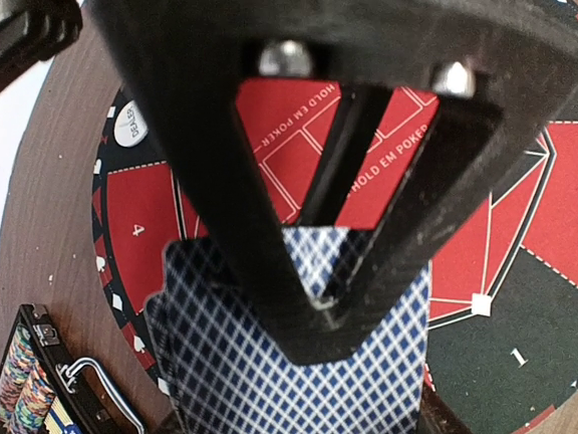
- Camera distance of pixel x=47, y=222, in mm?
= 323
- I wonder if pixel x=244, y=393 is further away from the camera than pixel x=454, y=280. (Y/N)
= N
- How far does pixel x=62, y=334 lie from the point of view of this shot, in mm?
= 295
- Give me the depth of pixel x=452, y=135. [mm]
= 47
